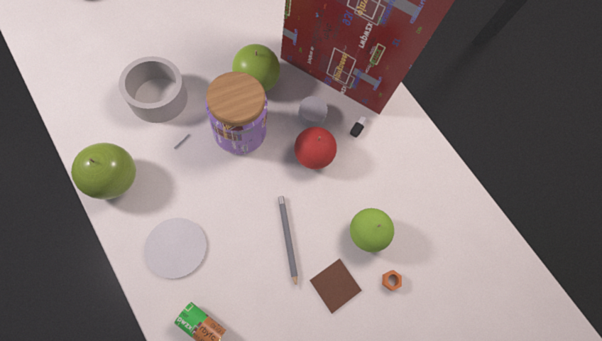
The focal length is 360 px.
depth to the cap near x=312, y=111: 596mm
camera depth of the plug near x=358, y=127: 610mm
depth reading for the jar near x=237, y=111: 483mm
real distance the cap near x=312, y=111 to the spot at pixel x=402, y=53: 171mm
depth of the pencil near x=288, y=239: 537mm
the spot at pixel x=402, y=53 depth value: 491mm
